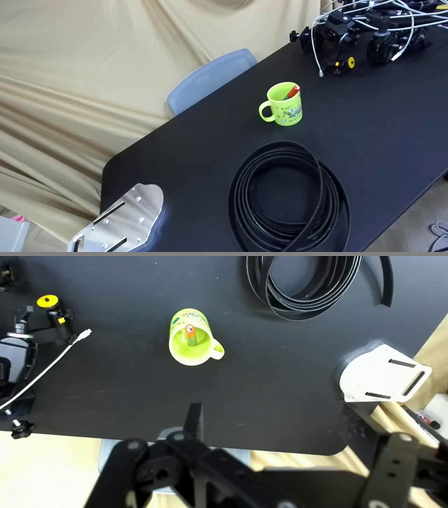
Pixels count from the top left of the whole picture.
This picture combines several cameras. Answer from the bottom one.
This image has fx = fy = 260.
Prompt: Does a 5 centimeters opening suffice to grasp the lime-green mug at (178, 348) across its width?
(1) No (2) Yes
Response: 1

Prompt: please estimate depth for the red marker at (191, 335)
(1) 48 centimeters (2) 23 centimeters
Response: 1

Prompt: how far away is the lime-green mug at (178, 348) from the camera in this shot
(1) 109 centimeters (2) 54 centimeters
Response: 2

